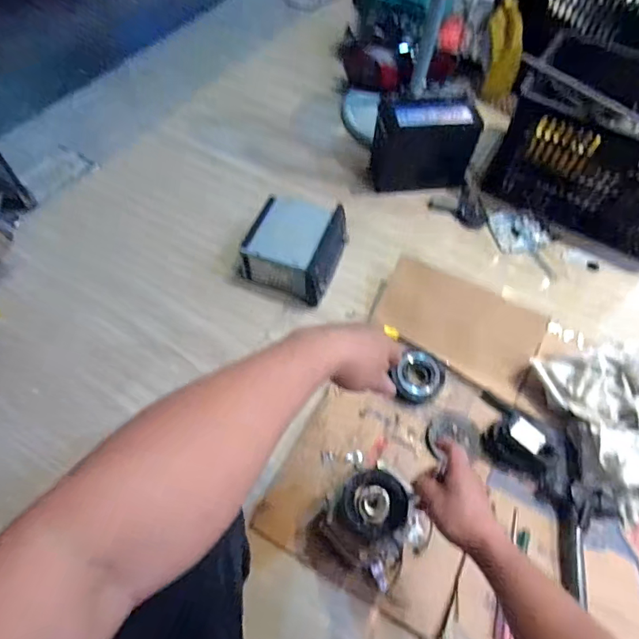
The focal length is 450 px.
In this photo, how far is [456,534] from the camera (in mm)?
462

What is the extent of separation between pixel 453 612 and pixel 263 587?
0.967 ft

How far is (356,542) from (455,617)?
20.7 centimetres

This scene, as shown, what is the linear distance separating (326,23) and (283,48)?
0.245 m

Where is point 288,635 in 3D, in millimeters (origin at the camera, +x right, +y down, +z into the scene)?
(-46, 473, 677)

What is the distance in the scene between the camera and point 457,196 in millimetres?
1200

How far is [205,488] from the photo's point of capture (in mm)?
278

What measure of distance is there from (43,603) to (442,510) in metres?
0.389

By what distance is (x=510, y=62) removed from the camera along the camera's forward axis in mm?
1393

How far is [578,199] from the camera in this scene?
1103mm

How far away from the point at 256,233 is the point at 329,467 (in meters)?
0.513

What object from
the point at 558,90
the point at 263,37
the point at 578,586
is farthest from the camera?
the point at 263,37

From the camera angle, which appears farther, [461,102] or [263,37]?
[263,37]

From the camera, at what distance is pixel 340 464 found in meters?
0.815

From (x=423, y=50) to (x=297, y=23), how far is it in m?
0.770

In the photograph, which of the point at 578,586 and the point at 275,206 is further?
the point at 275,206

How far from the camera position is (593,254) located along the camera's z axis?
110.6 centimetres

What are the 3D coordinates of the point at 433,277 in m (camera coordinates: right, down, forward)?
(0.243, -0.090, 0.954)

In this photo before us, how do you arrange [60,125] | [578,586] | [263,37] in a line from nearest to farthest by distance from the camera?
[578,586]
[60,125]
[263,37]

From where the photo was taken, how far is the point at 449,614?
690 mm

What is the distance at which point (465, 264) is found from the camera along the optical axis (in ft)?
3.711

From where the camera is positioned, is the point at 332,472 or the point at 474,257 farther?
the point at 474,257

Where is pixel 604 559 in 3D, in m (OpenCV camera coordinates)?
(0.464, 0.390, 0.729)
